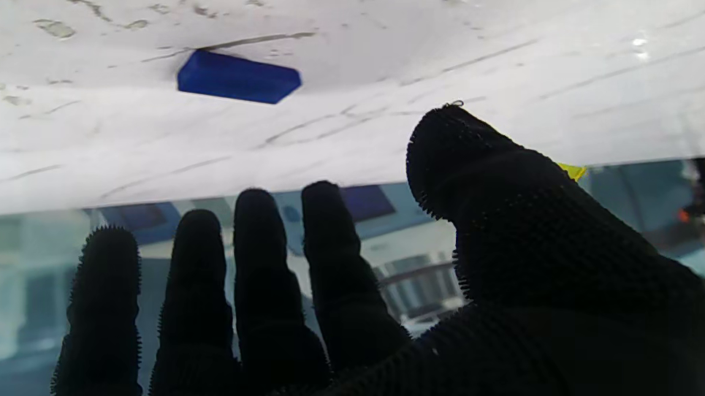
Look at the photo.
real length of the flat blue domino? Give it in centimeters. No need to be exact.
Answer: 4
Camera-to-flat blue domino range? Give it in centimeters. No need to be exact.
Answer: 14
